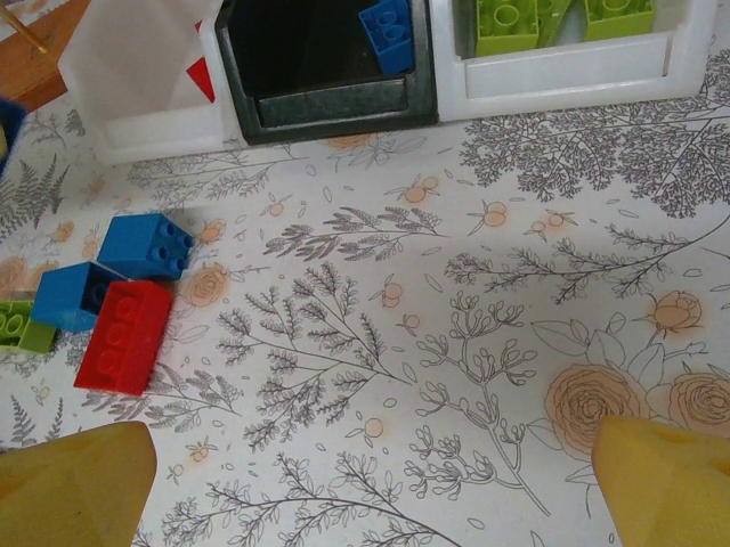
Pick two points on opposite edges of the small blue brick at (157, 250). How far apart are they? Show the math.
True size ≈ 5.0 cm
Opposite edges: (108, 231), (186, 262)
Size in the image = √((186 − 108)² + (262 − 231)²) = 84 px
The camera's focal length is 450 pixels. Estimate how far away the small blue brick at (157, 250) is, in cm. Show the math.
Distance from the camera = focal length × true size / size in the image = 450 × 5.0 / 84 = 26.8 cm
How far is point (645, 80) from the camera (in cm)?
20.5
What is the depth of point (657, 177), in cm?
21.9
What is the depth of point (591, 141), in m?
0.237
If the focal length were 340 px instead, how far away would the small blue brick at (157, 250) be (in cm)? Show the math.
Distance from the camera = focal length × true size / size in the image = 340 × 5.0 / 84 = 20.2 cm
